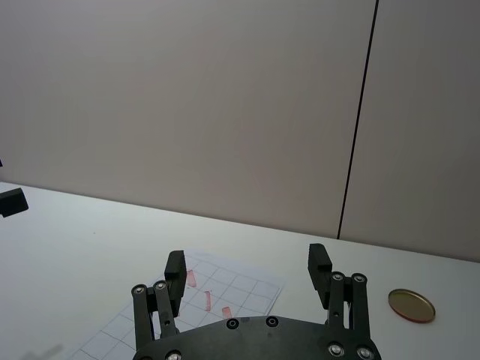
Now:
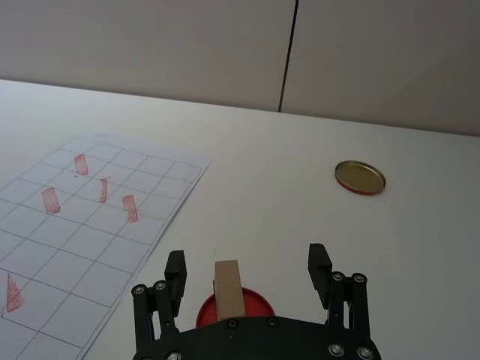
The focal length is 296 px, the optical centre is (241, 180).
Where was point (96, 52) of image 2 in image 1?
[200, 190]
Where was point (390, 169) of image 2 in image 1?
[439, 298]
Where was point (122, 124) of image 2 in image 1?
[217, 246]
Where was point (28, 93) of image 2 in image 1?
[150, 217]
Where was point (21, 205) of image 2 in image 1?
hidden
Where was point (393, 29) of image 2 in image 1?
[428, 182]
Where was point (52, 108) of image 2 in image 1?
[167, 230]
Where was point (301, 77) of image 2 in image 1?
[355, 214]
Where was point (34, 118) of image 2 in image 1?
[156, 238]
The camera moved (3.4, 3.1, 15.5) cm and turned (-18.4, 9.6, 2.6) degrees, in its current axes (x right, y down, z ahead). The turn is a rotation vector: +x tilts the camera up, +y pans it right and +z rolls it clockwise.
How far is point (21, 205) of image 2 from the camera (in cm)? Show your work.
In image 1: hidden, so can't triangulate
Depth ≈ 33.3 cm
